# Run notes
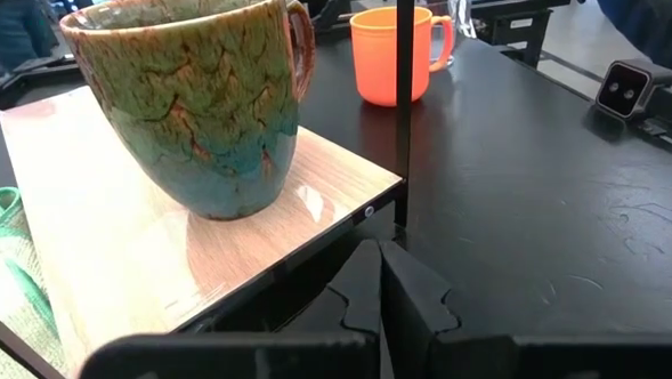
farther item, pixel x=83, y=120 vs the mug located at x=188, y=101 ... pixel x=83, y=120
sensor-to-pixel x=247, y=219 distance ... 8.9 in
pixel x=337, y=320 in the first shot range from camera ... 2.4 in
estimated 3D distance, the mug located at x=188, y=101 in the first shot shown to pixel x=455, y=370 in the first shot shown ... 5.9 in
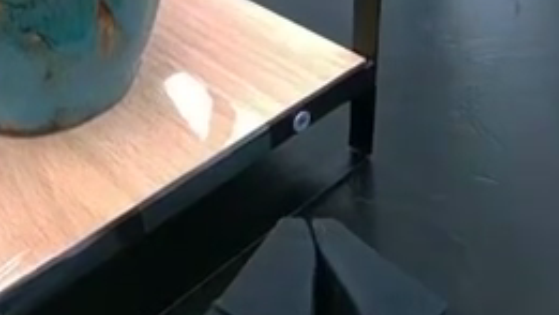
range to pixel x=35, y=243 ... 7.3 in
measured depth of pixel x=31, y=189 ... 7.9 in
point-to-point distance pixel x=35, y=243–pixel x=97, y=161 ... 1.3 in
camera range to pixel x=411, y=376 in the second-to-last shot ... 2.8 in
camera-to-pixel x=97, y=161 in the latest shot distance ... 8.2 in
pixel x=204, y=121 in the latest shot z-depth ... 8.6 in
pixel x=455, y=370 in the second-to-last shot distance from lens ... 2.0 in
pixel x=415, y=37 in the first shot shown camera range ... 14.7 in
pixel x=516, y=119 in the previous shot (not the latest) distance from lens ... 14.9 in
